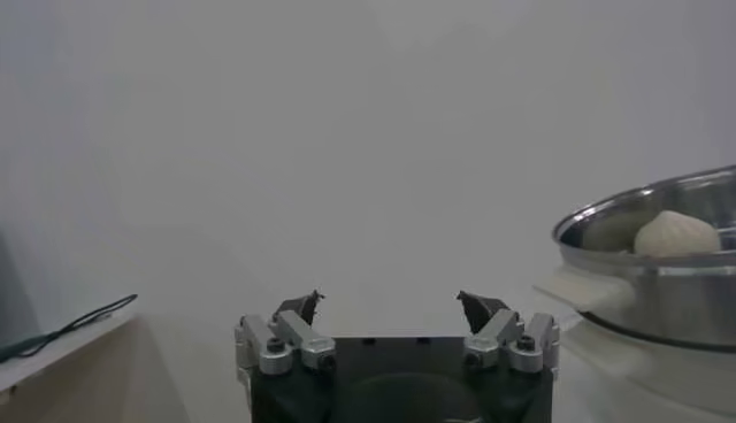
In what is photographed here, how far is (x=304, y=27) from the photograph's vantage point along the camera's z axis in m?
0.625

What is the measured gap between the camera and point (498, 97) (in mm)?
640

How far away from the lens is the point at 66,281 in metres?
0.677

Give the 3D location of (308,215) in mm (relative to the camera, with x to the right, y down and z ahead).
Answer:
(-103, -4, 658)

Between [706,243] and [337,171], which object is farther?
[337,171]

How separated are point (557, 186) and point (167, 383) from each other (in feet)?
2.596

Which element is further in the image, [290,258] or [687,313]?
[290,258]

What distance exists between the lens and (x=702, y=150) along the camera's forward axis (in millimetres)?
650

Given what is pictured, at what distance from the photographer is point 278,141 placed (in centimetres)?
64.4

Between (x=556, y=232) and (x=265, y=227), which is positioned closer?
(x=556, y=232)

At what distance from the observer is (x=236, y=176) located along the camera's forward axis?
65.0 centimetres

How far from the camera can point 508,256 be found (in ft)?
2.200

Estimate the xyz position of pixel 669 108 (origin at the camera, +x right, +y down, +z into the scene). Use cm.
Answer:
(51.7, -18.7, 64.3)

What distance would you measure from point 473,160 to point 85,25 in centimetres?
68.6

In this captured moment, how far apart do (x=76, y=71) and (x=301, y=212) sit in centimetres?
44.4

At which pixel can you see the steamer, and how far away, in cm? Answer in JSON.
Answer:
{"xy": [679, 287], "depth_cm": 27.6}

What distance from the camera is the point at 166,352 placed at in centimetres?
69.1

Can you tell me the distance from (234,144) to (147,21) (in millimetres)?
244
